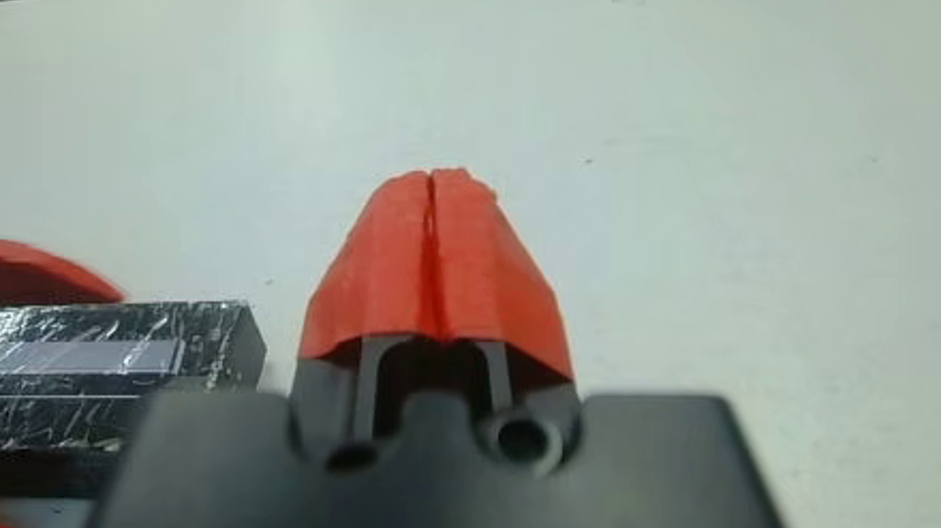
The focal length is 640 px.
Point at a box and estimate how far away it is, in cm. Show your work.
Location: (5, 402)
Edges: (42, 308), (47, 494)
Size in pixels = sqrt((47 - 42)^2 + (494 - 308)^2) = 186 px
Physical size ≈ 5.6 cm
Distance from the camera = focal length * physical size / size in pixels = 640 * 5.6 / 186 = 19.3 cm
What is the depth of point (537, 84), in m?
0.367
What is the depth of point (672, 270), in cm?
22.8
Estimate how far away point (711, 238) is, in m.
0.239
